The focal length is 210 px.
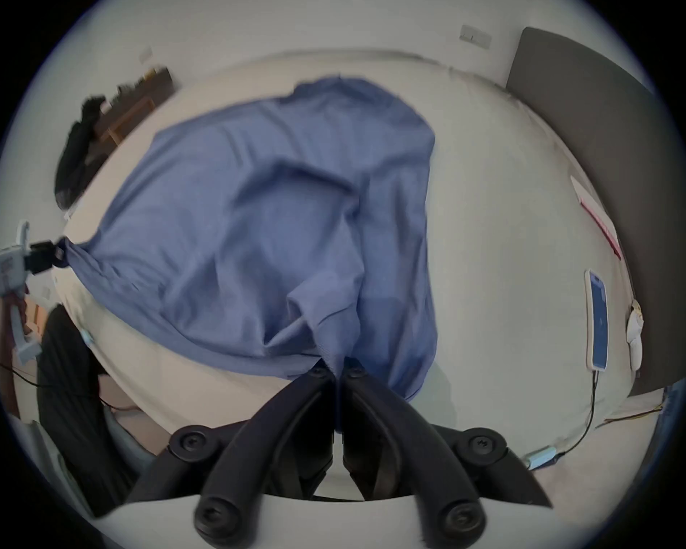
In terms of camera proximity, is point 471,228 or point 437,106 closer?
point 471,228

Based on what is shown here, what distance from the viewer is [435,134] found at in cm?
25.5

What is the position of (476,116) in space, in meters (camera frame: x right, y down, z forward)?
(0.303, -0.359, 0.305)

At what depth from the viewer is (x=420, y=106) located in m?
0.299

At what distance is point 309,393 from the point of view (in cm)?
7.5

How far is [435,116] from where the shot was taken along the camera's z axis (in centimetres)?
28.4

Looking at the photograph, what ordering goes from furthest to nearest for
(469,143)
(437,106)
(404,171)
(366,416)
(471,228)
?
(437,106), (469,143), (404,171), (471,228), (366,416)

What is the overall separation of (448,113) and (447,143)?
0.138 m

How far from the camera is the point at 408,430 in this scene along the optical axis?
5.2cm

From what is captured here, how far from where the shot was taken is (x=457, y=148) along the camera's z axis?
245mm

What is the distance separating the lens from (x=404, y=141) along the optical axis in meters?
0.237

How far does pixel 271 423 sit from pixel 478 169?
345 mm

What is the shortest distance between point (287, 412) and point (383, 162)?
25.8 centimetres

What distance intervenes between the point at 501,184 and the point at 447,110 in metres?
0.228

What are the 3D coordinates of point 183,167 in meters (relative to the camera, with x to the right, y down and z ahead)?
(-0.267, -0.181, 0.245)

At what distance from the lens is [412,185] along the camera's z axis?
0.716 feet

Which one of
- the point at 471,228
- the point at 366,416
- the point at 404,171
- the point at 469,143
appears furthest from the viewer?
the point at 469,143

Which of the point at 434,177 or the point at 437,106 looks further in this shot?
the point at 437,106

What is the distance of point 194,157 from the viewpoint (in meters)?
0.249

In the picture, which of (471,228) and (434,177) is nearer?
(471,228)

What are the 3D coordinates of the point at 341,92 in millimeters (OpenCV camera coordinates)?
(-3, -313, 261)

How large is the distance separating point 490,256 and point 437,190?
0.101 meters

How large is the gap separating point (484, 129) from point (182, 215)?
0.560m
